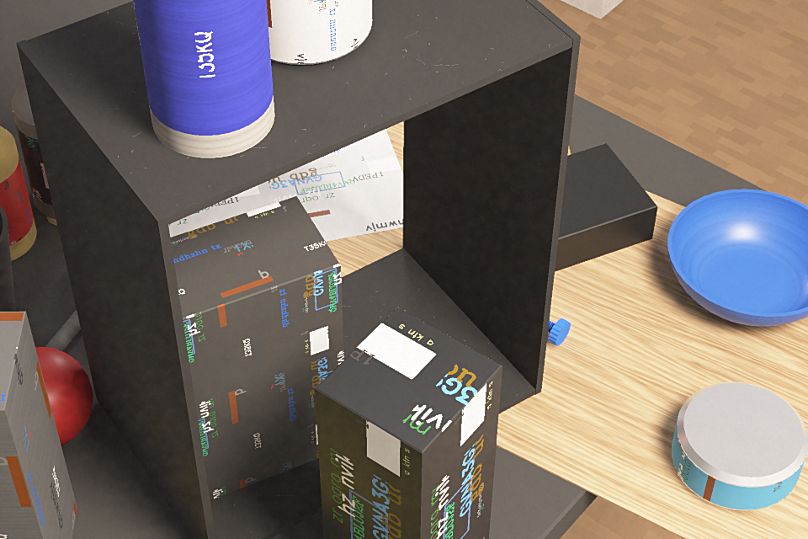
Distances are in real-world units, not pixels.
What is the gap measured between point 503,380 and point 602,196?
0.569 feet

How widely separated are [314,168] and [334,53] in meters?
0.405

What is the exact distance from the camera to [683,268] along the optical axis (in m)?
1.120

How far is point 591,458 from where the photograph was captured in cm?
102.0

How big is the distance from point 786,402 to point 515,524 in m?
0.197

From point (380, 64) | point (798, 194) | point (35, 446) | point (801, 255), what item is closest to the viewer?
point (380, 64)

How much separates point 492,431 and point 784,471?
8.94 inches

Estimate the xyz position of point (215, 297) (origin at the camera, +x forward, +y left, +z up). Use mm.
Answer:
(872, 108, -16)

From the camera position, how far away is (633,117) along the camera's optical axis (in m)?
2.516

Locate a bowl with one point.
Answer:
(744, 256)

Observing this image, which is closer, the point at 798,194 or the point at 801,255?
the point at 801,255

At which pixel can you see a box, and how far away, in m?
[258, 338], 0.902 m

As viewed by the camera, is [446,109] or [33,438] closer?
[33,438]

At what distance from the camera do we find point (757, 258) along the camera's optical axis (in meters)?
1.142

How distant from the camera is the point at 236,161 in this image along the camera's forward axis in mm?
766

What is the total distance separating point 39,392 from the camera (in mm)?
887

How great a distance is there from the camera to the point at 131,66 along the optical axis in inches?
32.15

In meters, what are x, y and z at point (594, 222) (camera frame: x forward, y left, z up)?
(1.122, -0.140, 0.034)

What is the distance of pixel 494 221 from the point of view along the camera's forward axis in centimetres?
100.2
